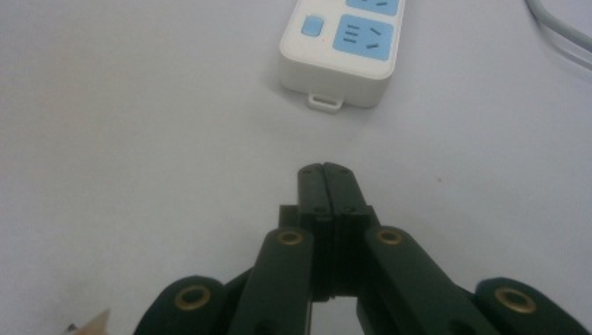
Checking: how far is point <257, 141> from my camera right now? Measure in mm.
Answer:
About 185mm.
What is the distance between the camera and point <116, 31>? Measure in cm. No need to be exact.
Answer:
Estimated at 22cm.
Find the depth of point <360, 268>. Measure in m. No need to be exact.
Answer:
Point <360, 268> sits about 0.08m away.
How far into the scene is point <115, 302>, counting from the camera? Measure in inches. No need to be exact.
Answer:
Looks like 6in.
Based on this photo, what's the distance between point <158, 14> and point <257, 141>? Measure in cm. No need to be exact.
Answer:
Around 14cm.
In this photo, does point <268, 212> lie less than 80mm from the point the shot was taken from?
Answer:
no
